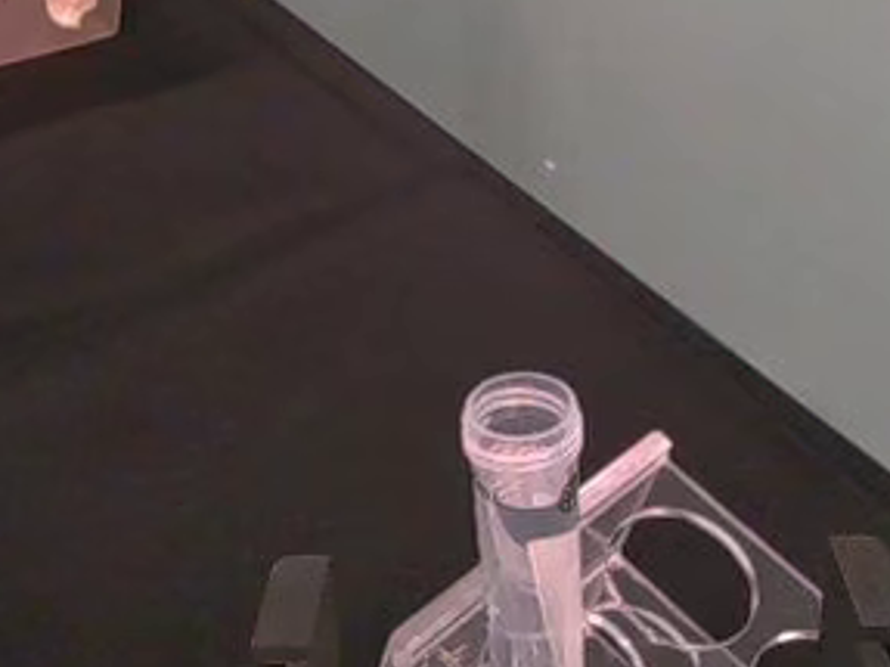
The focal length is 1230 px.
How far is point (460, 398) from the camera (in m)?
0.355
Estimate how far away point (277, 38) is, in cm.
46.5
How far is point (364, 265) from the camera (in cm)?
38.8
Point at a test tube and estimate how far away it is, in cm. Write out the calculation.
Position in the image: (519, 420)
Opposite edges: (484, 571), (577, 570)
Size in pixels = √((577 − 484)² + (571 − 570)²) = 93 px
True size ≈ 1.5 cm
Distance = focal length × true size ÷ size in pixels = 1230 × 1.5 ÷ 93 = 19.8 cm
